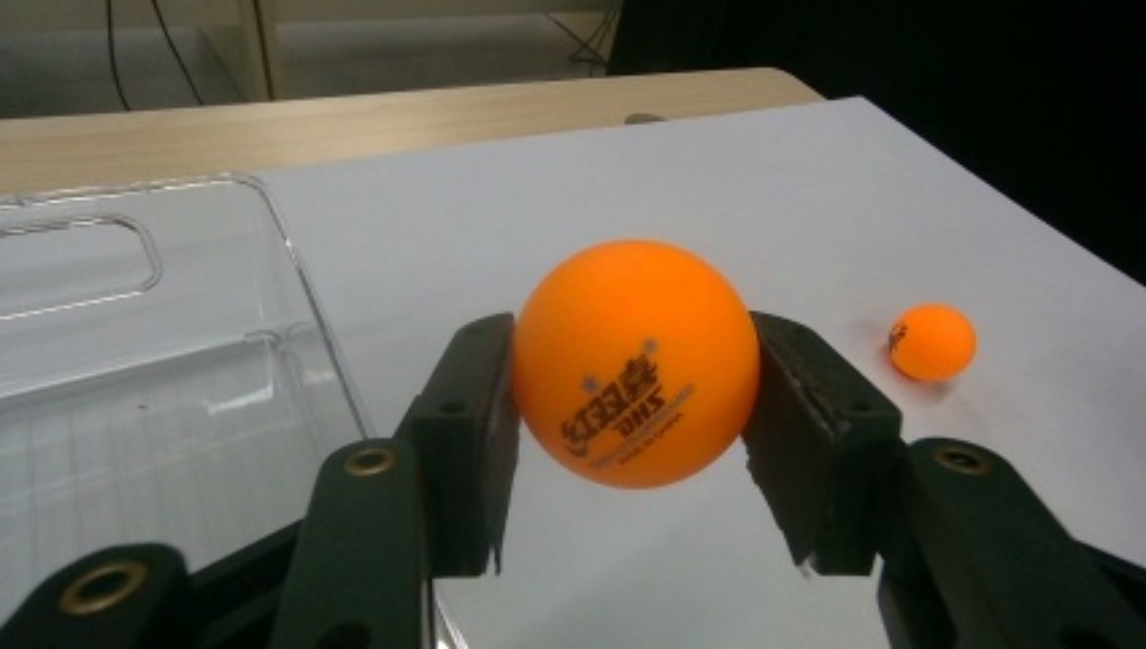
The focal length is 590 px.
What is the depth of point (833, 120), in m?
0.524
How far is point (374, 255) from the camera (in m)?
0.282
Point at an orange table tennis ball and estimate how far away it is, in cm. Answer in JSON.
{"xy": [633, 336], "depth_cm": 6.9}
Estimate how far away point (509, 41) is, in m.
2.124
